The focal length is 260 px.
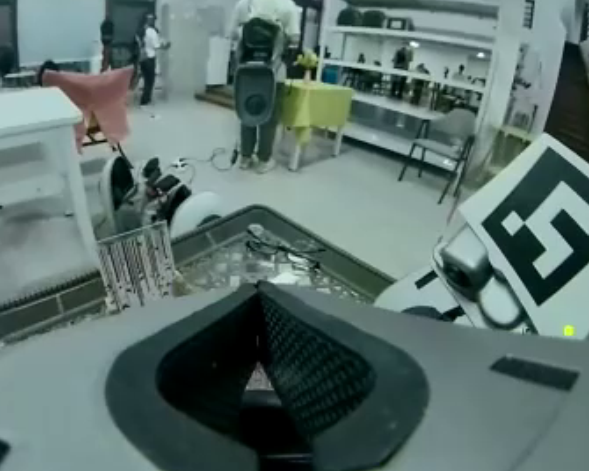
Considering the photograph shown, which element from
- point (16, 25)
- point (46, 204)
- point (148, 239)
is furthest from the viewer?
point (16, 25)

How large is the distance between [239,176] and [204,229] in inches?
66.74

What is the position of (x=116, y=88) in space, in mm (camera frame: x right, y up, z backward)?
(-1198, 935, -1349)

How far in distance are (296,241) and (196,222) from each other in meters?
0.627

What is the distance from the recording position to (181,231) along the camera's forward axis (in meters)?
1.022

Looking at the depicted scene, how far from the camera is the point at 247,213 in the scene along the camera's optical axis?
0.594m

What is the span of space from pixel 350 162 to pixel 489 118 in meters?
1.607

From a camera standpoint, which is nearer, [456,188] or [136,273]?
[136,273]

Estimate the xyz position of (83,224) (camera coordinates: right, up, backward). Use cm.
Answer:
(-75.7, -0.3, -80.4)

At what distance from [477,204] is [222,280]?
38.4 cm

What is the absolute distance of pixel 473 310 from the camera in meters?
0.141

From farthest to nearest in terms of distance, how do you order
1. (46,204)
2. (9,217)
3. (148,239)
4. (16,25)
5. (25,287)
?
(16,25), (46,204), (9,217), (25,287), (148,239)

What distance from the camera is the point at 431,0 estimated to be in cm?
197.2

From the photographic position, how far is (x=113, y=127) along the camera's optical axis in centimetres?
152.6

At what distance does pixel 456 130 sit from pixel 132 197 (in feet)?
8.722

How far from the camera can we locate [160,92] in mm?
4115

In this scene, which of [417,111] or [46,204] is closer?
[46,204]

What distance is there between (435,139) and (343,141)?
121.4 centimetres

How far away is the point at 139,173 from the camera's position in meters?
1.163

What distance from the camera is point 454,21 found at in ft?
14.930

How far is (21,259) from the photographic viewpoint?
3.296 feet

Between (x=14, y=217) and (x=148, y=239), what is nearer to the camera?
(x=148, y=239)

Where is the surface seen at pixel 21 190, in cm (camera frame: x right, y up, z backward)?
(-86.1, 7.9, -59.1)
